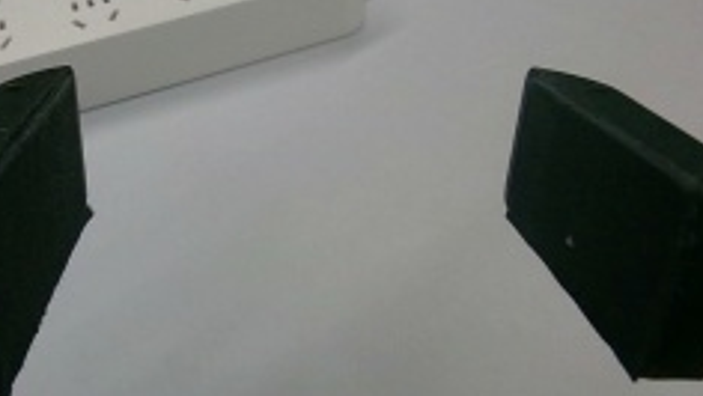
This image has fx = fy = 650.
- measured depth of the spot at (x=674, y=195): 3.2in
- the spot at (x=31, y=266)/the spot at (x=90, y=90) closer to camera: the spot at (x=31, y=266)
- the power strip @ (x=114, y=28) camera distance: 9.1in
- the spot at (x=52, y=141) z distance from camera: 3.5in
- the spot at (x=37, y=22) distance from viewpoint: 9.1in
